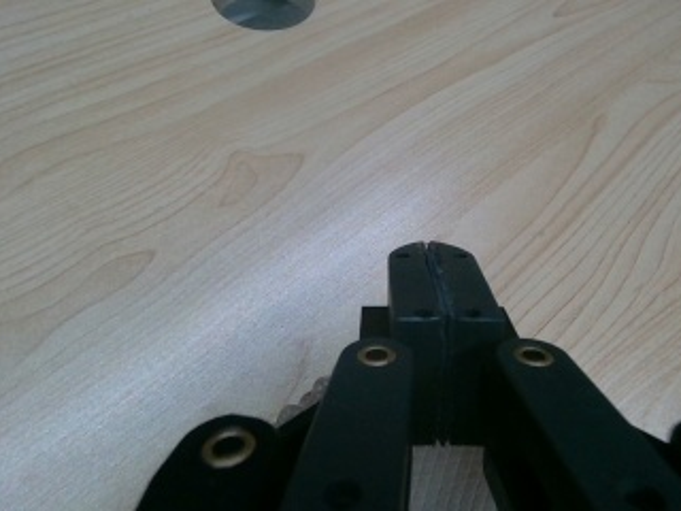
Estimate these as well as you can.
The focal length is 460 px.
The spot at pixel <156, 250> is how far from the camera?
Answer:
0.166 metres
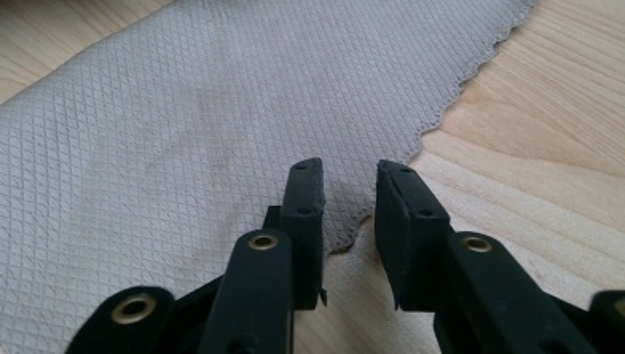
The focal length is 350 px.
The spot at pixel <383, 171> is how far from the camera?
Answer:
0.091 metres
